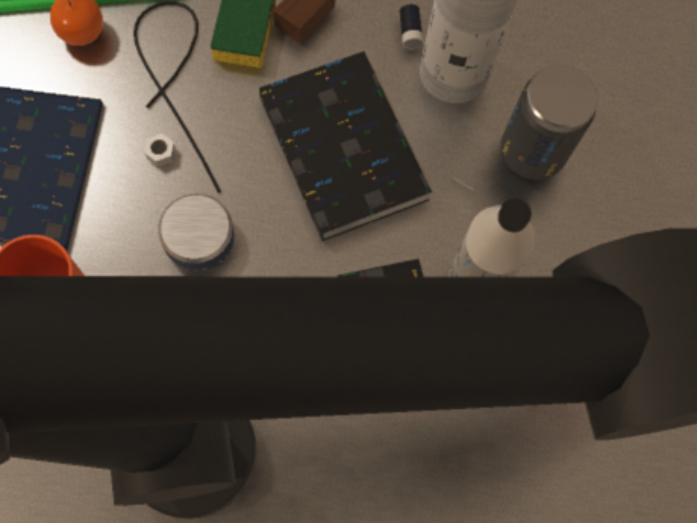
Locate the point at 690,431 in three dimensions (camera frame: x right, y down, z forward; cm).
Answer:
(38.2, 19.0, 100.6)

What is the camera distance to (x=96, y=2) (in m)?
1.147

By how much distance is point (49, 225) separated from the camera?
3.418ft

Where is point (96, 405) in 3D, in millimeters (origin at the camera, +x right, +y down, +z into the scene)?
(-128, 73, 454)

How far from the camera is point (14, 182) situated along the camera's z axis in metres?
1.057

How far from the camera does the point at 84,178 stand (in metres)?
1.070

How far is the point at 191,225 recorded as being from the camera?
1.023 m

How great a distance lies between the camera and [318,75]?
110.2 centimetres

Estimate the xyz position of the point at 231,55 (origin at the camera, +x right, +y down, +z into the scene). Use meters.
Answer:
(-0.146, -0.256, 1.112)

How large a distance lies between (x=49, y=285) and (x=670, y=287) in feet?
1.212

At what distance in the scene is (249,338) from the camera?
1.552 ft

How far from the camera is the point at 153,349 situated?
17.93 inches

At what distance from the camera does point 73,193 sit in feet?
3.463
